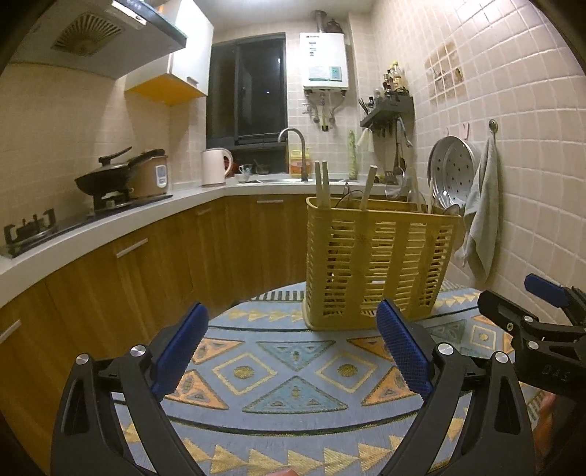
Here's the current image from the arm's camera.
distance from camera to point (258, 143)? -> approx. 167.0 centimetres
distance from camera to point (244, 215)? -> approx. 123.5 centimetres
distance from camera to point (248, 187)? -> approx. 117.9 centimetres
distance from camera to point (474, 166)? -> approx. 46.6 centimetres
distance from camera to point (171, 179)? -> approx. 151.2 centimetres
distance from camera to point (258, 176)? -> approx. 167.5 centimetres
